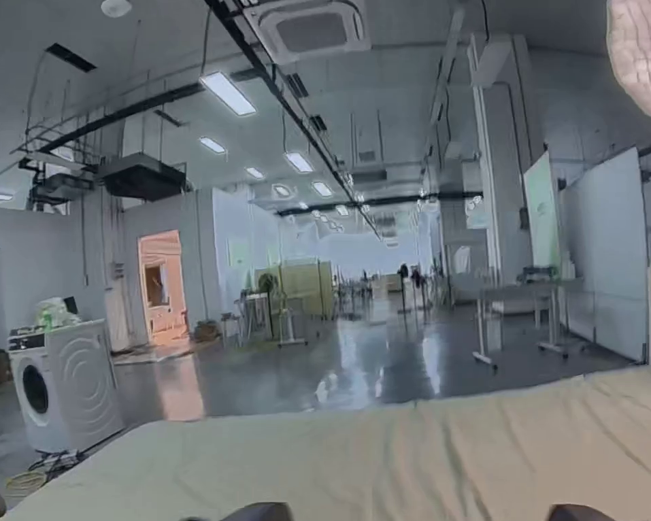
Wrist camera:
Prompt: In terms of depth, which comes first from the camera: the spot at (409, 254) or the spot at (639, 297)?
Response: The spot at (639, 297), by the look of it.

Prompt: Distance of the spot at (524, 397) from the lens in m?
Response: Maybe 1.03 m.

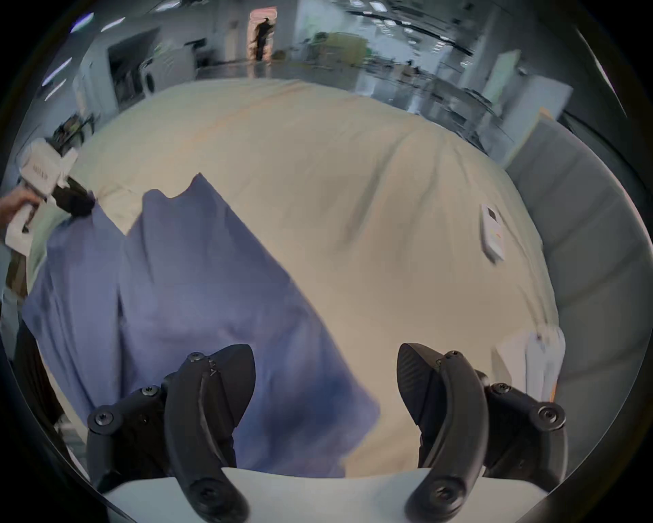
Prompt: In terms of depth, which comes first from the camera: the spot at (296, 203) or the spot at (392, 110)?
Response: The spot at (296, 203), by the look of it.

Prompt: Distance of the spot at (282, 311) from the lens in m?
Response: Maybe 0.16 m.

